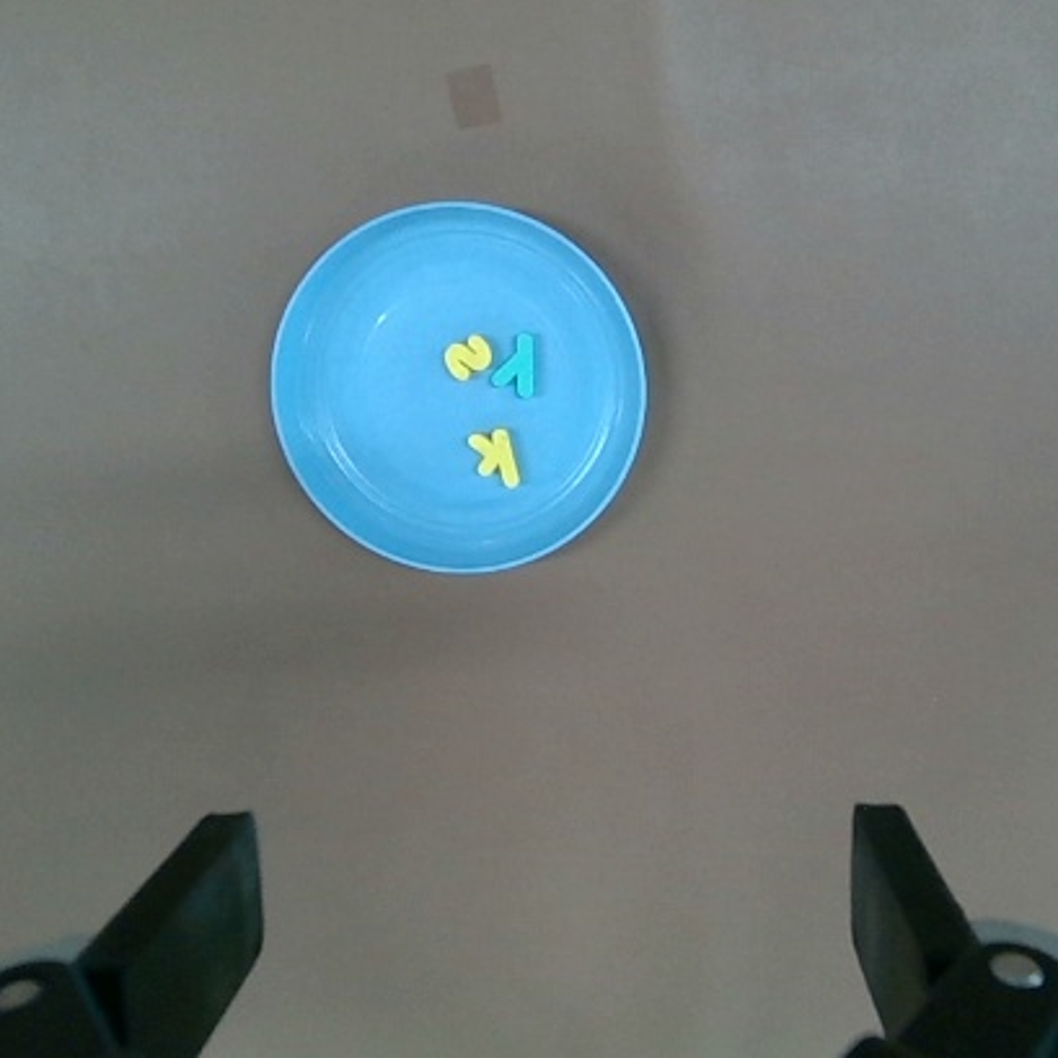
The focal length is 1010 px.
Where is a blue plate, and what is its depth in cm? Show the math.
Position in the image: (371, 404)
Endpoints: (272, 388), (645, 388)
Size in the image = 645 - 272 = 373 px
Real size: about 19.7 cm
Depth = focal length * real size / size in the image = 1010 * 19.7 / 373 = 53.3 cm
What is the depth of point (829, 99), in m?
0.528
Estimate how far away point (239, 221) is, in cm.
53.6
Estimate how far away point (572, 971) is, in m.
0.622
